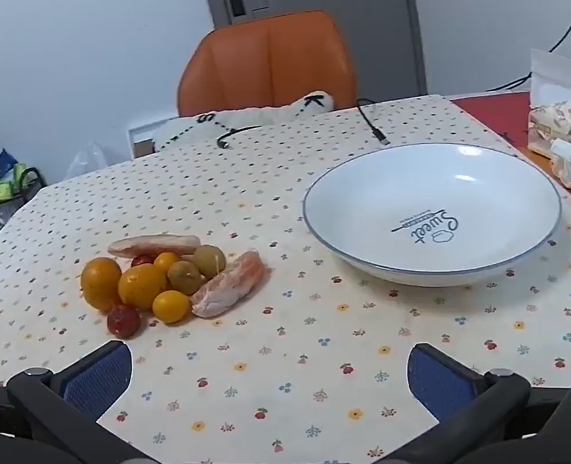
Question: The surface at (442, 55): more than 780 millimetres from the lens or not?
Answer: yes

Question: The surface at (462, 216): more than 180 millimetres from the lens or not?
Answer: yes

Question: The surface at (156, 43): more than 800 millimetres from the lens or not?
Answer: yes

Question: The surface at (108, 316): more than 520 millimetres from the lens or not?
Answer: no

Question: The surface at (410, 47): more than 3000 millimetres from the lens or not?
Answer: no

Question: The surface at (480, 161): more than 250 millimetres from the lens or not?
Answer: yes

